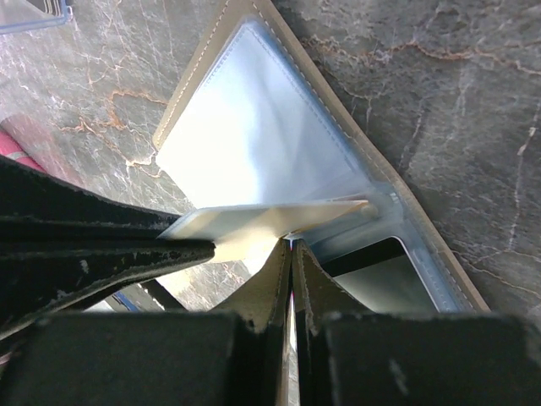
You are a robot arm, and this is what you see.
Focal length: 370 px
Q1. How far does the spot at pixel [163, 232] lie from the point of view of this shot? Use a full sentence.
A1. The camera depth at the spot at pixel [163, 232] is 10.5 cm.

Q2. the depth at the spot at pixel [264, 200]? Use a full sentence.
A2. The image puts the spot at pixel [264, 200] at a depth of 15.2 cm.

Q3. Need the closer of the spot at pixel [207, 116] and the spot at pixel [371, 16] to the camera. Use a full sentence.
A3. Of the spot at pixel [207, 116] and the spot at pixel [371, 16], the camera is closer to the spot at pixel [371, 16].

Q4. Checking: how far is the spot at pixel [462, 139] from the spot at pixel [207, 116]? Use a full sentence.
A4. The actual distance between the spot at pixel [462, 139] and the spot at pixel [207, 116] is close to 10.0 cm.

Q5. From where the camera stands, is the spot at pixel [154, 103] or the spot at pixel [462, 139] closer? Use a full sentence.
A5. Out of the spot at pixel [154, 103] and the spot at pixel [462, 139], closest to the camera is the spot at pixel [462, 139].

